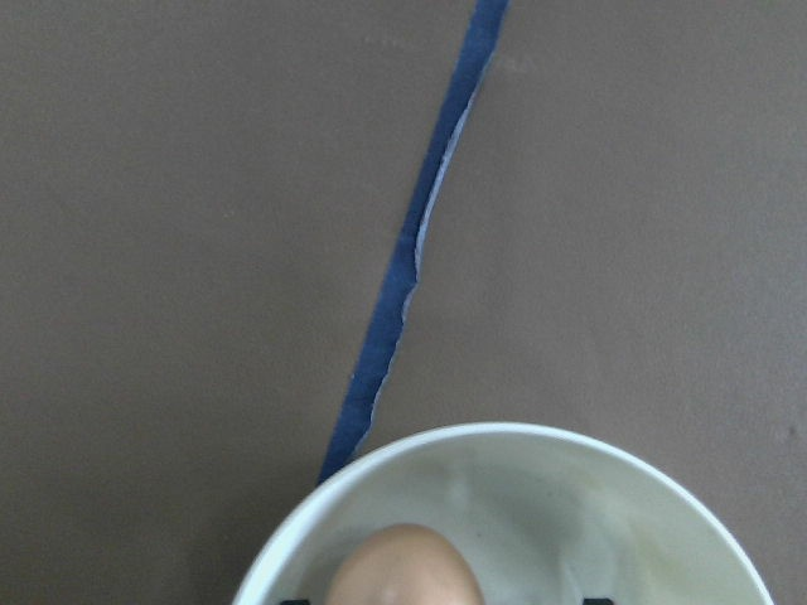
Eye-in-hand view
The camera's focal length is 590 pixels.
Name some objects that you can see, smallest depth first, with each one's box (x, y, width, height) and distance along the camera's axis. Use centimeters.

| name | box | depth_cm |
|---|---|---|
| white bowl | [235, 422, 538, 183] | 16.3 |
| blue tape strip | [319, 0, 189, 483] | 17.2 |

